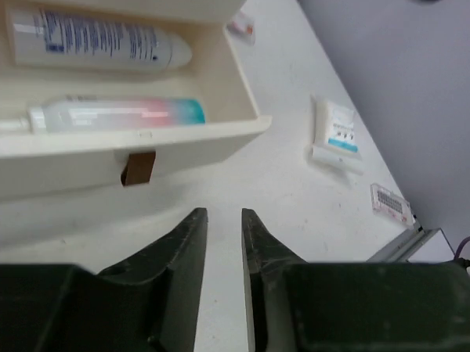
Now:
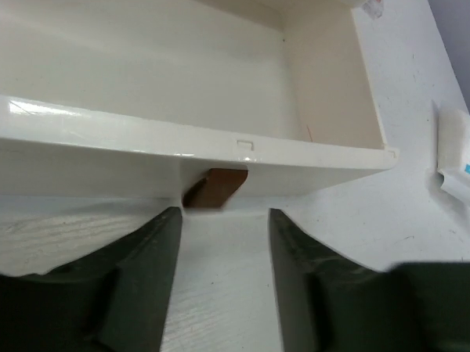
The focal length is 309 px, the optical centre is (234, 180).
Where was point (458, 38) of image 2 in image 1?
[336, 42]
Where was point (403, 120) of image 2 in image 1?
[281, 115]
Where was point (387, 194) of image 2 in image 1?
[266, 168]
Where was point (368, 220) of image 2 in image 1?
[249, 187]
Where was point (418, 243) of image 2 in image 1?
[296, 198]
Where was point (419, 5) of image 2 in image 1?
[297, 24]
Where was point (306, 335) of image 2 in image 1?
on the gripper
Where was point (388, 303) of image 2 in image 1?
on the gripper
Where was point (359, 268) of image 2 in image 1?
on the gripper
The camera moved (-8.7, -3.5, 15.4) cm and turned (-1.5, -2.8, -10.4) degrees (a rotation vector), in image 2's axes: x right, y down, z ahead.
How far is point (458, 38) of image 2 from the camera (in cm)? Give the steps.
Match in image 1: (336, 42)
Lens distortion: small
Without the rotation = (336, 42) rotated by (1.5, 2.8, 10.4) degrees = (379, 52)
Parallax in x = 379 - 458 = -79 px
Pixels from centre = 379 - 234 = 145 px
Depth = (focal length · move right - pixels from centre · move ahead) / parallax = (309 · (-8.7) - 145 · 15.4) / (-79) = (-2688.3 - 2233) / (-79) = -4921.3 / (-79) = 62.3 cm
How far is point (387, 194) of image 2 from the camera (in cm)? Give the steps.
Match in image 1: (266, 168)
Lens distortion: small
Without the rotation = (266, 168) rotated by (1.5, 2.8, 10.4) degrees = (284, 167)
Parallax in x = 284 - 387 = -103 px
Pixels from centre = 284 - 234 = 50 px
Depth = (focal length · move right - pixels from centre · move ahead) / parallax = (309 · (-8.7) - 50 · 15.4) / (-103) = (-2688.3 - 770) / (-103) = -3458.3 / (-103) = 33.6 cm
